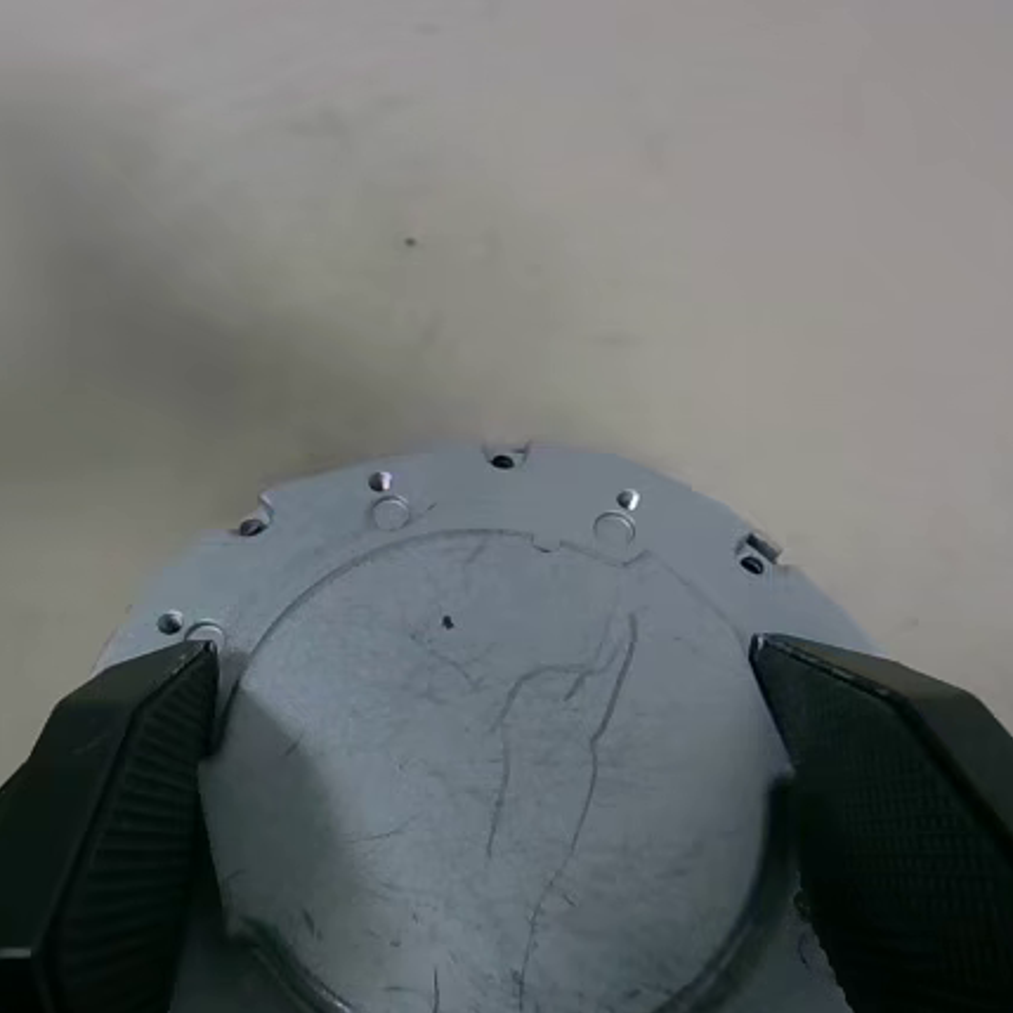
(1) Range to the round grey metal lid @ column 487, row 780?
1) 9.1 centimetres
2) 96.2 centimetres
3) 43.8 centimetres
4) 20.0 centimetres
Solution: 1
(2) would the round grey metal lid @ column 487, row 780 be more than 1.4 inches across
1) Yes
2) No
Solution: 1
